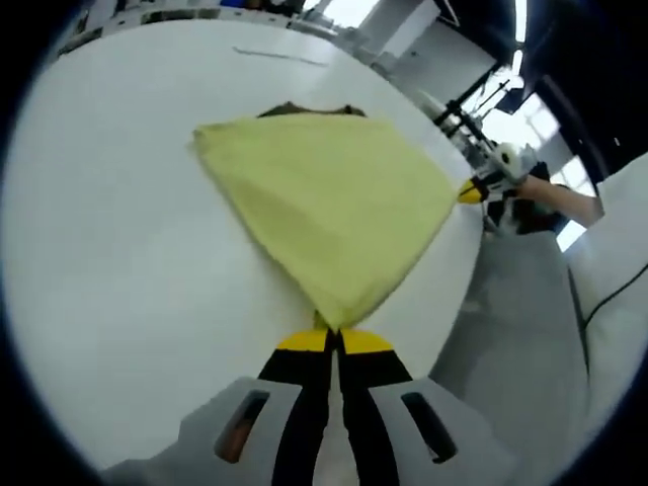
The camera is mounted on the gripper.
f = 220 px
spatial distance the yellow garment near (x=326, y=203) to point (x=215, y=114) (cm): 15.0
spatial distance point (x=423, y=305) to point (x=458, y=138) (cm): 217.3
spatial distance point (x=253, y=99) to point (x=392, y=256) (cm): 23.8
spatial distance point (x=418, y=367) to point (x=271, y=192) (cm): 18.0
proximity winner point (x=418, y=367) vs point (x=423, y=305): point (x=418, y=367)
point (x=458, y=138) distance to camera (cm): 169.6
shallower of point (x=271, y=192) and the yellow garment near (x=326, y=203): point (x=271, y=192)
